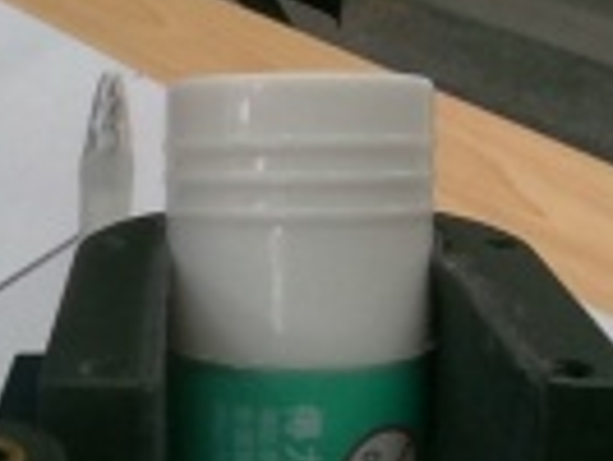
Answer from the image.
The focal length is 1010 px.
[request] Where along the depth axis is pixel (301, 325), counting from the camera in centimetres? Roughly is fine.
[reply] 9 centimetres.
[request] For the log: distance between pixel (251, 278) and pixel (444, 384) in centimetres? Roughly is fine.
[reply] 2 centimetres.
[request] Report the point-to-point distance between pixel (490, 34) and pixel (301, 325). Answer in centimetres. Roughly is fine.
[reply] 173 centimetres.
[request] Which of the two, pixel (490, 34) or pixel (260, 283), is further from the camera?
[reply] Pixel (490, 34).
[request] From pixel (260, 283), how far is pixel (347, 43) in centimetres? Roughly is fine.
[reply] 168 centimetres.
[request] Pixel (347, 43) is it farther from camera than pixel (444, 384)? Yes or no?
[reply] Yes.
